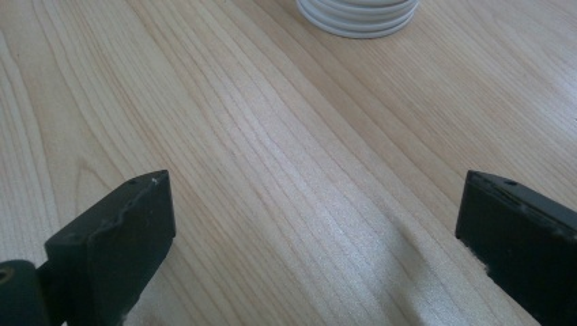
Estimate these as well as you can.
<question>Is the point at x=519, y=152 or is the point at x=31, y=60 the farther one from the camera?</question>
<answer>the point at x=31, y=60</answer>
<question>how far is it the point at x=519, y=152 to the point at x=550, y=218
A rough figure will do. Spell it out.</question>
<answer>eighty-eight millimetres</answer>
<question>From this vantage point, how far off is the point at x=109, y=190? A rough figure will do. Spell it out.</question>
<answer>one hundred twenty-two millimetres</answer>
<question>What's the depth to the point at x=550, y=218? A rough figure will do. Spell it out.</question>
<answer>sixty-three millimetres</answer>
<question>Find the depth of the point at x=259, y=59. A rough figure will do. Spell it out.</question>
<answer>one hundred fifty-seven millimetres</answer>
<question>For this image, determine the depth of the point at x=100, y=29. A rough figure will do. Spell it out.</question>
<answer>one hundred sixty-six millimetres</answer>
